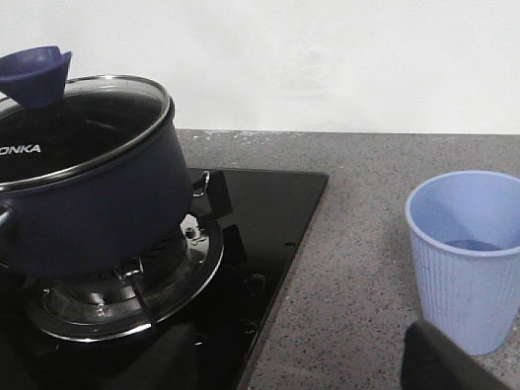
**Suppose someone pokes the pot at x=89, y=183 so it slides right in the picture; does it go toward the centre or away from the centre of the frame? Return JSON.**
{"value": "toward the centre"}

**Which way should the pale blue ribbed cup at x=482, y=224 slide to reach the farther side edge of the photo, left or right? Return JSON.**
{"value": "left"}

